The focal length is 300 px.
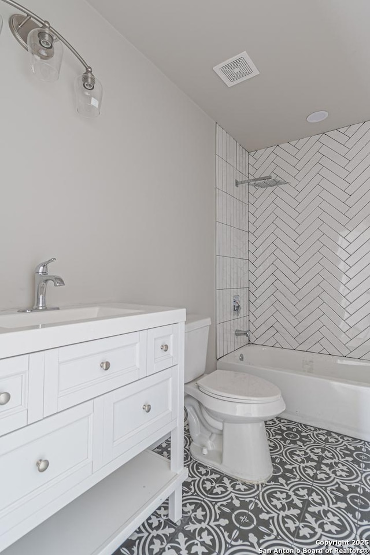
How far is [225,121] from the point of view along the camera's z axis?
258 cm

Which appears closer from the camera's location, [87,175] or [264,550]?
[264,550]

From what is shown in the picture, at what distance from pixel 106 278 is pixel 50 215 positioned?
408 mm

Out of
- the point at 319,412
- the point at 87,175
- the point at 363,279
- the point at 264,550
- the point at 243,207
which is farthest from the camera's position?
the point at 243,207

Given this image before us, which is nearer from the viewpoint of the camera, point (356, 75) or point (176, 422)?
point (176, 422)

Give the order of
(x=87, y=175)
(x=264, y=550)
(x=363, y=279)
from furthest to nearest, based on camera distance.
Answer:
(x=363, y=279) → (x=87, y=175) → (x=264, y=550)

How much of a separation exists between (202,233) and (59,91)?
136 centimetres

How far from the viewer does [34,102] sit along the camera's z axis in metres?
1.23

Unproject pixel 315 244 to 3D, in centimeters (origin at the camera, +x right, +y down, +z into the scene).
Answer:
(124, -31, 282)

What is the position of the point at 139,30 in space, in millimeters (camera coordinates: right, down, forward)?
(-252, -1370, 1654)

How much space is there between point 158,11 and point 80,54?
1.62ft

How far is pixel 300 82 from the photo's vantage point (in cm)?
209

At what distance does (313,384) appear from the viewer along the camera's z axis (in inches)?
82.5

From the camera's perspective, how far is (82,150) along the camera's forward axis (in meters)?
1.43

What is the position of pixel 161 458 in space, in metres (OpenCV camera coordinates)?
(-0.11, 0.83, 1.36)

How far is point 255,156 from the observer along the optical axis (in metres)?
3.20

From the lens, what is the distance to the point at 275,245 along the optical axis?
120 inches

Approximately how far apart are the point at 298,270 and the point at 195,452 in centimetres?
192

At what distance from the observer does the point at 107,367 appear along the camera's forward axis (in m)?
0.91

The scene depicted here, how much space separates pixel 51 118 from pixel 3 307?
83 cm

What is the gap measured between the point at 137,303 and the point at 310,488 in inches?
50.9

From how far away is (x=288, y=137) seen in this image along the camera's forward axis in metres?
2.87

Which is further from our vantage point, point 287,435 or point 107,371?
point 287,435
